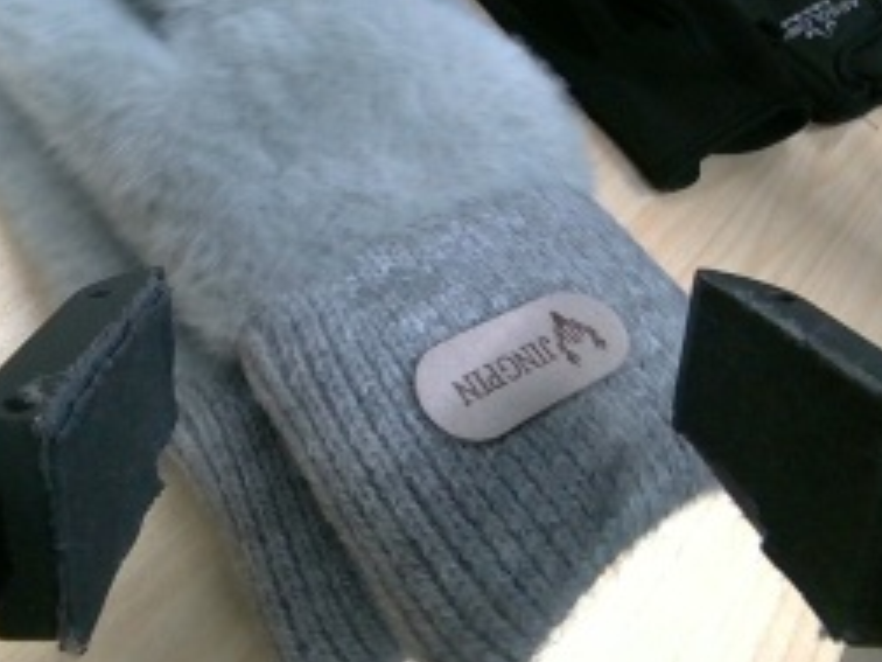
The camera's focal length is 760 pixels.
After a quarter turn clockwise of the image, which of the tag at (533,355) or the knit cuff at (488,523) lies closer to the left edge? Answer in JSON. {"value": "the knit cuff"}
In image coordinates where y increases downward, which object has the bigger y value: the tag at (533,355) or the knit cuff? Answer in JSON. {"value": "the knit cuff"}
